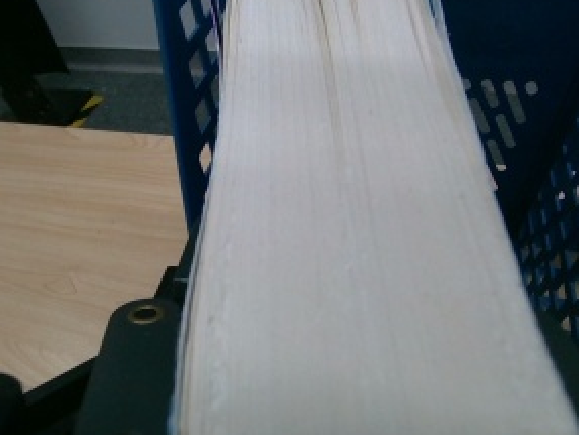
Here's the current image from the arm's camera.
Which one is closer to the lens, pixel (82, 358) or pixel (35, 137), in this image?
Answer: pixel (82, 358)
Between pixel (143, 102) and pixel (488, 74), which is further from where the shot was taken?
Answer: pixel (143, 102)
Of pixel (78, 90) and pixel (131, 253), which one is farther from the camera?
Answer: pixel (78, 90)
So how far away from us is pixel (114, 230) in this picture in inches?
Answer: 14.8
